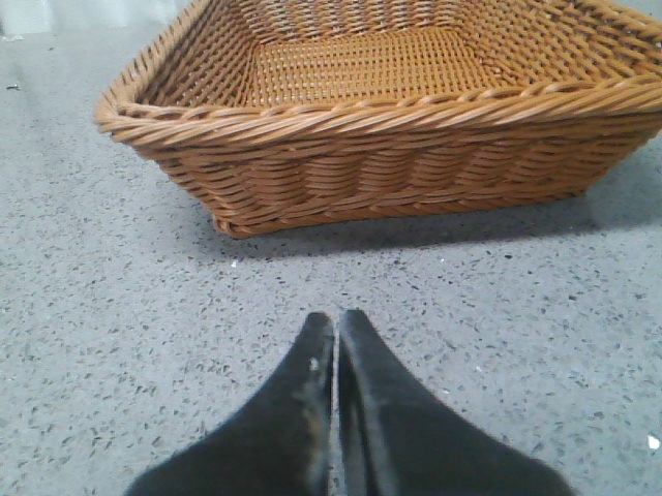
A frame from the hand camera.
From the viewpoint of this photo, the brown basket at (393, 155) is 19.4 centimeters away.
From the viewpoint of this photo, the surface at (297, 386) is 7.8 centimeters away.
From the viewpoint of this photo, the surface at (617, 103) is 17.5 centimeters away.
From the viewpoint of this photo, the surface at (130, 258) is 23.0 centimeters away.
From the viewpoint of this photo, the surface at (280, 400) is 7.4 centimeters away.
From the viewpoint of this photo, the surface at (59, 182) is 29.6 centimeters away.
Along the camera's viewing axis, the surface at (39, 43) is 57.3 centimeters out.
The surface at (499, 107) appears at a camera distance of 17.3 centimeters.
